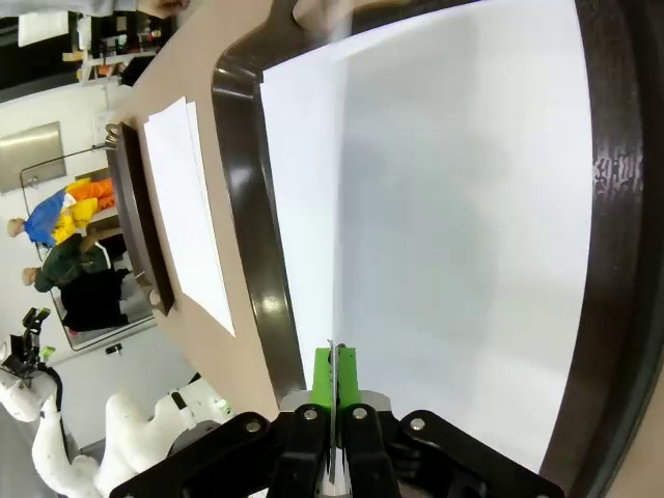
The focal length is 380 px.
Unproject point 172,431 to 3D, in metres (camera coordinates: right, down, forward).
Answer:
(-0.436, 0.456, 0.862)

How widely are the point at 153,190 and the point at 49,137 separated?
12.701 ft

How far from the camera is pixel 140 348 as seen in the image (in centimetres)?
410.7

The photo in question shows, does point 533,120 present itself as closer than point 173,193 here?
Yes

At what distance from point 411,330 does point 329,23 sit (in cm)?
18.2

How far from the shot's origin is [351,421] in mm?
96

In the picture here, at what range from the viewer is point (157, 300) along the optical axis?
0.77m

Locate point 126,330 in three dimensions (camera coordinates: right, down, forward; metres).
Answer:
(-2.547, 0.856, 3.999)

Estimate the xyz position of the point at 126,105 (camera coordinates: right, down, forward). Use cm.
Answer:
(-41.3, -30.2, 61.2)

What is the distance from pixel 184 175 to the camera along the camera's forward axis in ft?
1.43

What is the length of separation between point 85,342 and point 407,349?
4.67 metres

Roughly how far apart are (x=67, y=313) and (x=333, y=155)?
14.154 feet

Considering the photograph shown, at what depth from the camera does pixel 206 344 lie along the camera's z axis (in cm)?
61.1

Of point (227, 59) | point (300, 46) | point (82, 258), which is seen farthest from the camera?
point (82, 258)

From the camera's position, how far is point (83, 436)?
3600 millimetres

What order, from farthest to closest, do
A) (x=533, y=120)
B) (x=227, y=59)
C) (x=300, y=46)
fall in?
(x=227, y=59)
(x=300, y=46)
(x=533, y=120)

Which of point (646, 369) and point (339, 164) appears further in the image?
point (339, 164)

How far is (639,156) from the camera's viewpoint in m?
0.10

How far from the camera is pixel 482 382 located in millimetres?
183

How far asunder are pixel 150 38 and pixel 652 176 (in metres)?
3.25

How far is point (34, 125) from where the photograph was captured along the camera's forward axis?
2.88m

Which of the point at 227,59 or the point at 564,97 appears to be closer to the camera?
the point at 564,97

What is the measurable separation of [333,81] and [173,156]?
0.33 metres
